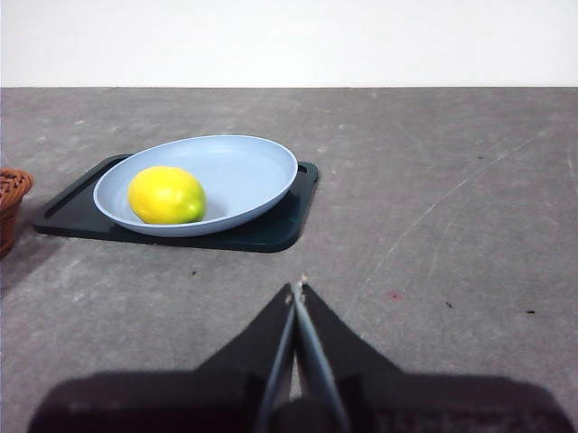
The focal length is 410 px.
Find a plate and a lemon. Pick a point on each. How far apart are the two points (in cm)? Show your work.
Plate: pixel (246, 173), depth ≈ 45.3 cm
Lemon: pixel (165, 194), depth ≈ 33.7 cm
Gap in the image plane ≈ 6.0 cm
Depth gap = 45.3 − 33.7 = 11.6 cm
Distance = √(gap in the image plane² + depth gap²) = √(6.0² + 11.6²) = 13.1 cm
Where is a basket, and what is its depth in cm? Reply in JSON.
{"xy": [16, 182], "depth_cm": 35.2}
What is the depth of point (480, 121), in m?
0.58
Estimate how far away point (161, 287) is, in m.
0.32
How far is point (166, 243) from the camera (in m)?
0.37
